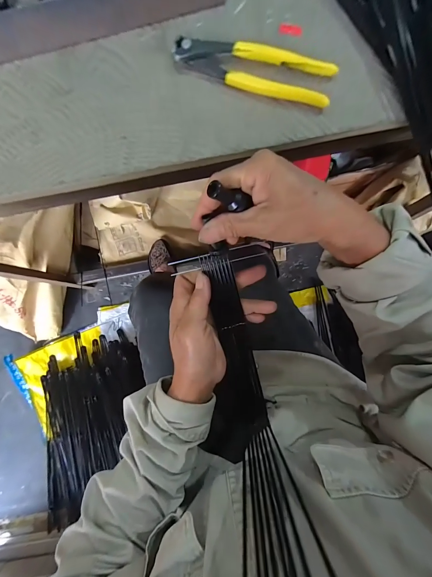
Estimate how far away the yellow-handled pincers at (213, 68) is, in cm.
28.4
